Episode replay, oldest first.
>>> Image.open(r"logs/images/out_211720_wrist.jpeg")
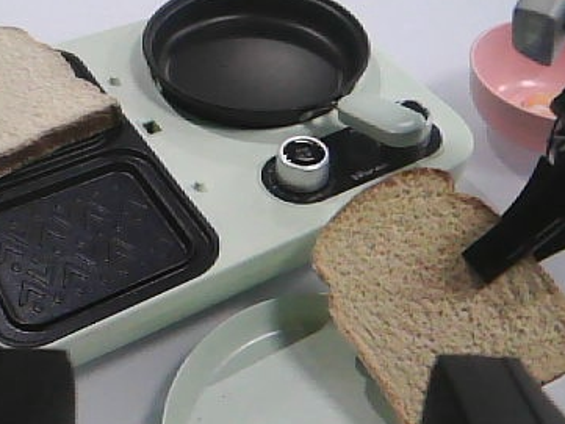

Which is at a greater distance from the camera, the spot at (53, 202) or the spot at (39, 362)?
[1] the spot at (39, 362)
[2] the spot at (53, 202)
2
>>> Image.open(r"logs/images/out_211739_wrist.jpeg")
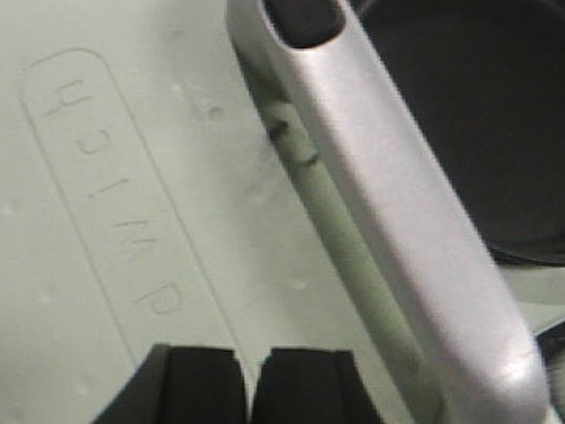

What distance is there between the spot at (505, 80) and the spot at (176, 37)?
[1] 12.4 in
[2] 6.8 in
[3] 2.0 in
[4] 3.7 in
2
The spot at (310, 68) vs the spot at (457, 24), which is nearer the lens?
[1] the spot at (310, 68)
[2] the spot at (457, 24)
1
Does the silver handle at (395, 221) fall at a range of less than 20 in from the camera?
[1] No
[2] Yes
2
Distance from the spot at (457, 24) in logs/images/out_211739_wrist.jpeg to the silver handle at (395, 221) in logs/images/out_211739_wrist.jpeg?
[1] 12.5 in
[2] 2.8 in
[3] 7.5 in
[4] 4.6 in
3
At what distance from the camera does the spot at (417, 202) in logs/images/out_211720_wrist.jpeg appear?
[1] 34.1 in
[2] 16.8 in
2
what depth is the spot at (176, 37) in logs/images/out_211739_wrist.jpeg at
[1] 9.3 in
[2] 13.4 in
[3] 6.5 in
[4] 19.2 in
1
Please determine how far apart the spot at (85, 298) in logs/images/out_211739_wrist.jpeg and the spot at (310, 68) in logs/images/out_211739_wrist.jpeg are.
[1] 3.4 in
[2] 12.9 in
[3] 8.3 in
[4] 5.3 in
1
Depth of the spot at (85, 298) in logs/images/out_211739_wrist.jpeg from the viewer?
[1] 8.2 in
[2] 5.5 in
1
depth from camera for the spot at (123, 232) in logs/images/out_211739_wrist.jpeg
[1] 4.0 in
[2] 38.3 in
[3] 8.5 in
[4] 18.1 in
3
